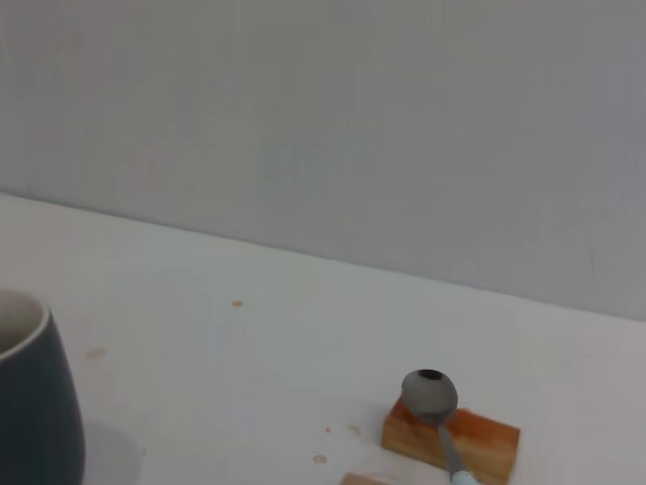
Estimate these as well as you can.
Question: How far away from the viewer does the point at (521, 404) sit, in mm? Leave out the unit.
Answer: 350

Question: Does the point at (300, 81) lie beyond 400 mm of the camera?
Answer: Yes.

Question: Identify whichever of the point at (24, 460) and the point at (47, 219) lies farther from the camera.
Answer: point at (47, 219)

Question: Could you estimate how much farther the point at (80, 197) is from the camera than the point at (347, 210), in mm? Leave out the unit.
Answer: 106

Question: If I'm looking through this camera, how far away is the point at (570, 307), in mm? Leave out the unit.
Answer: 466

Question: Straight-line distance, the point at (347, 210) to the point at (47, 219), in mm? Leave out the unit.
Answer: 295

